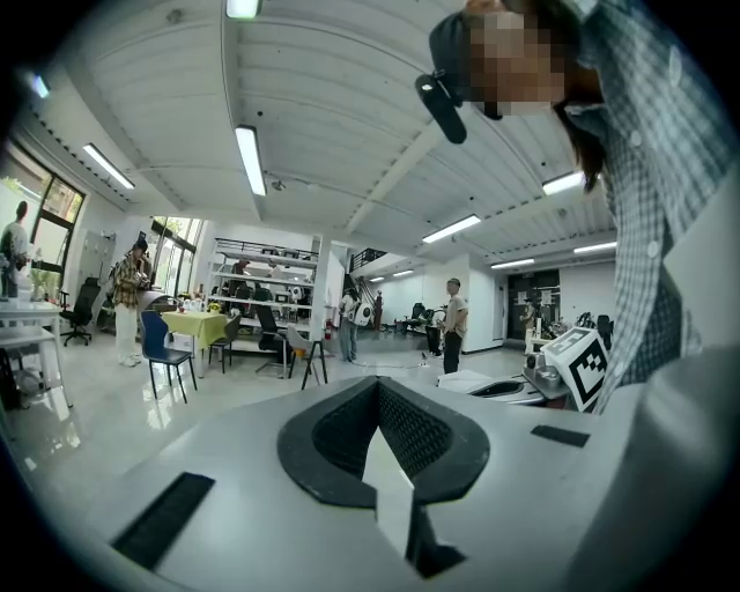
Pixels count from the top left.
Could you estimate how far pixel x=386, y=356 is from the camera? 3.77m
Could you estimate how far pixel x=508, y=352 is from the camera? 4.50m
Could you estimate how far pixel x=428, y=228 is from the camera? 3.48m
Could you estimate how far pixel x=343, y=361 is from the camera? 3.19m
Could you estimate how far pixel x=401, y=305 is from the camera? 6.40m
Could you estimate how far pixel x=370, y=153 is from the camera? 1.72m
From pixel x=428, y=228, how far is pixel x=244, y=337? 4.45m
